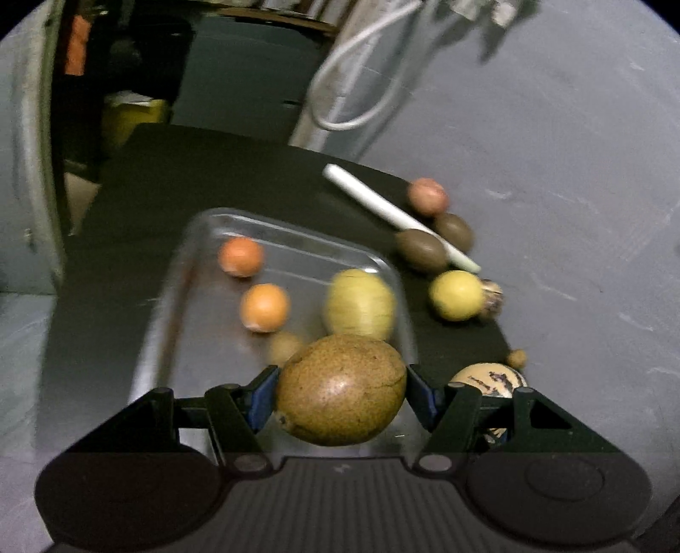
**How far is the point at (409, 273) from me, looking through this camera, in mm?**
Approximately 363mm.

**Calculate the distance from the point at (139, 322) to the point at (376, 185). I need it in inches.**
Around 16in.

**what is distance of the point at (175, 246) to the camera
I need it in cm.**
Somewhere near 24cm.

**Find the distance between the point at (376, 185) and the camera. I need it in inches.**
Its depth is about 19in.

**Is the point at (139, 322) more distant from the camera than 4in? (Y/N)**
Y

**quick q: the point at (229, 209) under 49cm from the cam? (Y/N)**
Y

